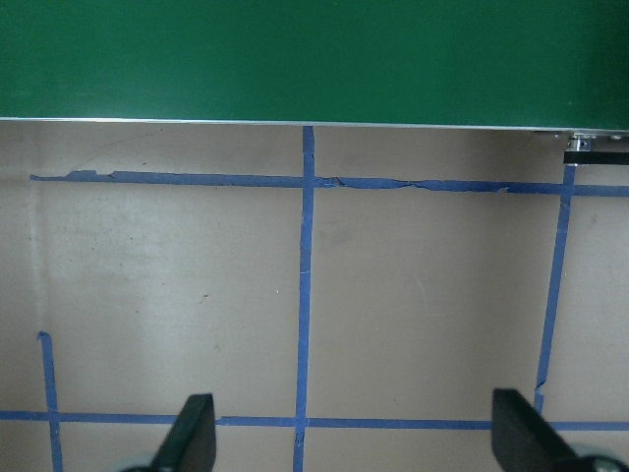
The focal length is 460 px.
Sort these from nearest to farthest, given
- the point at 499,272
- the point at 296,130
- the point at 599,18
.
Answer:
the point at 599,18, the point at 296,130, the point at 499,272

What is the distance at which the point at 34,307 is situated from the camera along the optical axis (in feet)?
1.43

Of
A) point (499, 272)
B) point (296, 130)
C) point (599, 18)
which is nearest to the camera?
point (599, 18)

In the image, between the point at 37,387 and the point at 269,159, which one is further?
the point at 37,387

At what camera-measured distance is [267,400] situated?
18.00 inches

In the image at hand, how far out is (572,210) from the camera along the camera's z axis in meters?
0.42

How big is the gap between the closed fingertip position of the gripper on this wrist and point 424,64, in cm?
25.5

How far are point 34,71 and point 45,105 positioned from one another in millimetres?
25

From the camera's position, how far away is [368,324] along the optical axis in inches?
17.44

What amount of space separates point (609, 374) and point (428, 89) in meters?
0.35

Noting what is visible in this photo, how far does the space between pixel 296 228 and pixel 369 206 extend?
0.07 meters

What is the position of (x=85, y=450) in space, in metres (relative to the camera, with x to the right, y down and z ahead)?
(-0.237, 0.220, 0.465)

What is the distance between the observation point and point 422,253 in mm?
430

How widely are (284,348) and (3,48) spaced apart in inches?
13.15

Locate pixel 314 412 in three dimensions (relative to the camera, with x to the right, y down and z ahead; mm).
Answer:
(-3, 177, 460)

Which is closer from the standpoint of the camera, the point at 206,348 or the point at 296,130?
the point at 296,130

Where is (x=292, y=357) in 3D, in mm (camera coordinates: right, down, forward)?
(-24, 119, 448)

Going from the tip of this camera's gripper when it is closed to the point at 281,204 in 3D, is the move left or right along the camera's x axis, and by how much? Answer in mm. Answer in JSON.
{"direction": "left", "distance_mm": 44}

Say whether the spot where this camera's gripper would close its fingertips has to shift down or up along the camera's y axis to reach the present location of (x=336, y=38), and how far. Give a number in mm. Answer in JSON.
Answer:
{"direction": "up", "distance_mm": 198}

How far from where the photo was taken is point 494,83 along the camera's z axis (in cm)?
33.0

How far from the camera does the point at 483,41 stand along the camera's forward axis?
1.068 feet

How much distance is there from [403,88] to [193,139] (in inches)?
7.48

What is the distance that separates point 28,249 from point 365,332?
326 millimetres

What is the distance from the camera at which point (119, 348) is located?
17.50 inches

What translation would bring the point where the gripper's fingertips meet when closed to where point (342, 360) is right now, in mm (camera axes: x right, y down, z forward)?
(14, 65, 289)

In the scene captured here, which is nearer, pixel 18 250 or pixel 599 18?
pixel 599 18

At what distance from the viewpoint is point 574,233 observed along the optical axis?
42.8 cm
